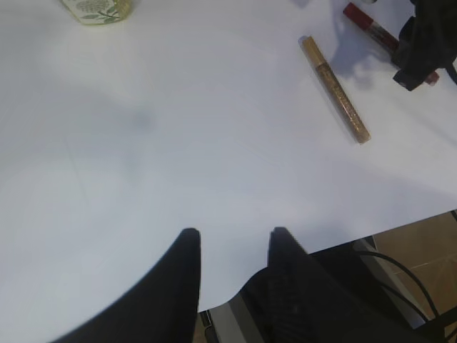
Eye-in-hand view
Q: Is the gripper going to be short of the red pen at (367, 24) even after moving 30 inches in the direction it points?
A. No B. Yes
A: A.
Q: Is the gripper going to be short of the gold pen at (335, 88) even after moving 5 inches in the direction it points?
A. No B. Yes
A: B.
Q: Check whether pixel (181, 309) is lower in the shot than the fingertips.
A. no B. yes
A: B.
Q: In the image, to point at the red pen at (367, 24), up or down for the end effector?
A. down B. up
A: B.
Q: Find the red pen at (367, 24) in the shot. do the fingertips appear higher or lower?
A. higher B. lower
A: B.
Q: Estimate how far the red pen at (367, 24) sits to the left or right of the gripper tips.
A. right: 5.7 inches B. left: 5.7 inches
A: A.
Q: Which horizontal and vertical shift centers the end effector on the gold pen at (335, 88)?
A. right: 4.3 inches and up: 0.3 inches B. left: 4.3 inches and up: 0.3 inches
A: A.
